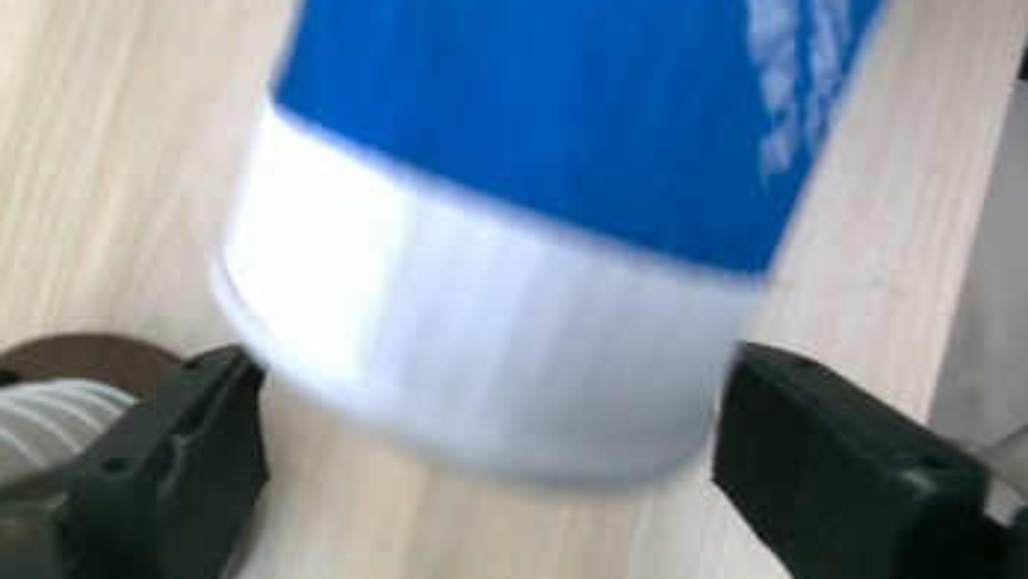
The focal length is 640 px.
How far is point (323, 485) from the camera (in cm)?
21.4
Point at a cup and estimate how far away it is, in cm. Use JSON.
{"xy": [512, 208], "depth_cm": 5.8}
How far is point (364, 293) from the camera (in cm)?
6.2
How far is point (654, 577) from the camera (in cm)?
21.3
